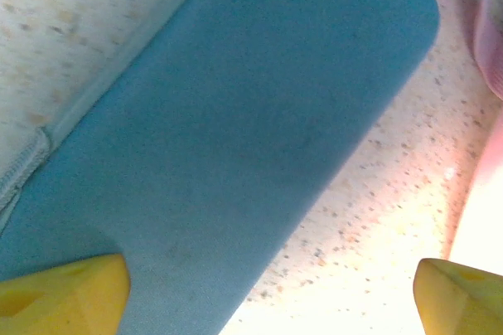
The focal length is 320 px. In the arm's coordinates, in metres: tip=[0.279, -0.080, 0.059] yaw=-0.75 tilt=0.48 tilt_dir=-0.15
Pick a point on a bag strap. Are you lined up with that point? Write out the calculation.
Bag strap: pixel (497, 65)
Going straight down, the gripper lands at: (224, 214)
Error right in the picture ≈ 0.154 m
Error up in the picture ≈ 0.065 m
Picture right, in the arm's axes = (cos(yaw), sin(yaw)) = (cos(-0.75), sin(-0.75)) = (0.732, -0.682)
Picture up, in the arm's axes = (-sin(yaw), cos(yaw)) = (0.682, 0.732)
Move = error right * picture right + error up * picture up = 0.154 * (0.732, -0.682) + 0.065 * (0.682, 0.732) = (0.157, -0.057) m
New position = tip + move = (0.279, -0.080) + (0.157, -0.057) = (0.436, -0.137) m
Distance to move = sqrt(0.157^2 + (-0.057)^2) = 0.167 m
Lined up (within 0.02 m)? 0.167 >= 0.02, so no
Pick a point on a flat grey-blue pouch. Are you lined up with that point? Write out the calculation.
Flat grey-blue pouch: pixel (249, 123)
Going straight down, the gripper lands at: (224, 214)
Error right in the picture ≈ 0.002 m
Error up in the picture ≈ 0.042 m
Picture right, in the arm's axes = (cos(yaw), sin(yaw)) = (cos(-0.75), sin(-0.75)) = (0.732, -0.682)
Picture up, in the arm's axes = (-sin(yaw), cos(yaw)) = (0.682, 0.732)
Move = error right * picture right + error up * picture up = 0.002 * (0.732, -0.682) + 0.042 * (0.682, 0.732) = (0.030, 0.029) m
New position = tip + move = (0.279, -0.080) + (0.030, 0.029) = (0.309, -0.051) m
Distance to move = sqrt(0.030^2 + 0.029^2) = 0.042 m
Lined up (within 0.02 m)? 0.042 >= 0.02, so no
